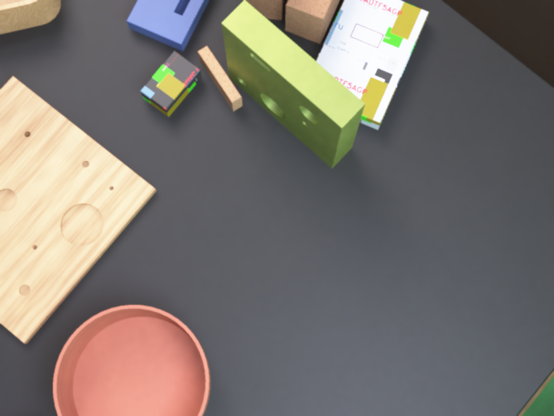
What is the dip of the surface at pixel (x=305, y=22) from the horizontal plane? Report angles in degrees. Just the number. 90
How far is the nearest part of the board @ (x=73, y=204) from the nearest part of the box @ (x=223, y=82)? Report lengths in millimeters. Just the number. 116
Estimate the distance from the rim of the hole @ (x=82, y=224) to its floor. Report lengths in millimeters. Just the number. 4
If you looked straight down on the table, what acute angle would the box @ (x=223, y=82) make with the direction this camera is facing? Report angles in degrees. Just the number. 33
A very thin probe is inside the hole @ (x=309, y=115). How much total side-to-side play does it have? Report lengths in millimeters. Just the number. 24
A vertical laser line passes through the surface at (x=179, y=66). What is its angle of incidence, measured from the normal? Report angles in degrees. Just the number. 0
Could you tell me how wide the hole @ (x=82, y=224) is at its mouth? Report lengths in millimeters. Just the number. 44
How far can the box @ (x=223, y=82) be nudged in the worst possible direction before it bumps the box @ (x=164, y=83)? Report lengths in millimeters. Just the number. 8
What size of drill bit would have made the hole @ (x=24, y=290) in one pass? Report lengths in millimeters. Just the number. 11
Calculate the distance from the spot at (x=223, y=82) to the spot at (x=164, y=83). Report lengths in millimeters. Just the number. 61
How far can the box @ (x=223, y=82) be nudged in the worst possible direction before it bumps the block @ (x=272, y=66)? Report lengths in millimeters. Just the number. 5
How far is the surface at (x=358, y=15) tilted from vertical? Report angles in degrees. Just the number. 90
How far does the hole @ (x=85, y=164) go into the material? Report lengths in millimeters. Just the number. 4
